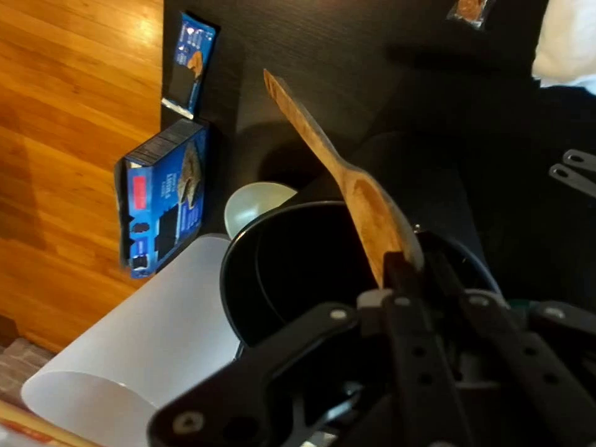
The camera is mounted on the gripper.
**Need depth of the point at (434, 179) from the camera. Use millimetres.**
457

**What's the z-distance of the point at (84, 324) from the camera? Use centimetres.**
257.9

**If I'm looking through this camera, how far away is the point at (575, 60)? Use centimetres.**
44.8

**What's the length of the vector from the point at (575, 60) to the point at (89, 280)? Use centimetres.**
233.2

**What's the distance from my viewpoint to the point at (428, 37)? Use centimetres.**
52.1

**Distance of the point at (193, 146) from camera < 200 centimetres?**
Yes.

